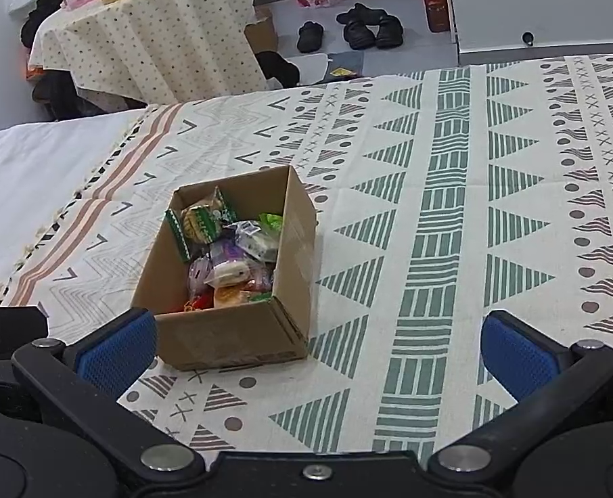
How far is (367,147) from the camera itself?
719mm

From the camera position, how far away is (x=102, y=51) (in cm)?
106.1

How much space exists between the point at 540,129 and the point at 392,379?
1.351ft

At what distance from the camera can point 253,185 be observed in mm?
561

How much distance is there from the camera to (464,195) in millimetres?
579

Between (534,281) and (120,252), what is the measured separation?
544 millimetres

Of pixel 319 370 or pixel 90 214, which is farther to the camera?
pixel 90 214

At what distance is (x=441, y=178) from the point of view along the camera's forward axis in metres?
0.616

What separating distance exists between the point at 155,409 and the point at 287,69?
167.5 cm

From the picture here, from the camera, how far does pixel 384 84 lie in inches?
32.76

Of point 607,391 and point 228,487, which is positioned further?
point 607,391

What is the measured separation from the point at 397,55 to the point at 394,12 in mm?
507

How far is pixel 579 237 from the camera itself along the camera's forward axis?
477 millimetres

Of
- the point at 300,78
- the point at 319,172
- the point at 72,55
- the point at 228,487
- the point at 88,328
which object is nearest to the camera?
the point at 228,487

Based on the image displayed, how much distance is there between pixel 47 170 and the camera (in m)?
0.987

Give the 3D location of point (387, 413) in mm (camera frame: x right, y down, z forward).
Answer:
(68, 141, 413)

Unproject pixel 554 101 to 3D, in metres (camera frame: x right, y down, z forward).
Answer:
(0.366, -0.210, 0.657)

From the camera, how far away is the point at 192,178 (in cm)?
79.3

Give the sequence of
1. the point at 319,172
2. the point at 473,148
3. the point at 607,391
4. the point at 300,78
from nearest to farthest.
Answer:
the point at 607,391, the point at 473,148, the point at 319,172, the point at 300,78

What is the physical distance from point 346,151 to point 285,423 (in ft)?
1.380

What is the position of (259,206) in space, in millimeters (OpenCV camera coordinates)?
(-54, -49, 581)

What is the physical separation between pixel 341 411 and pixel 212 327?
0.134 m

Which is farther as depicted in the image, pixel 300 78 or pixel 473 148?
pixel 300 78
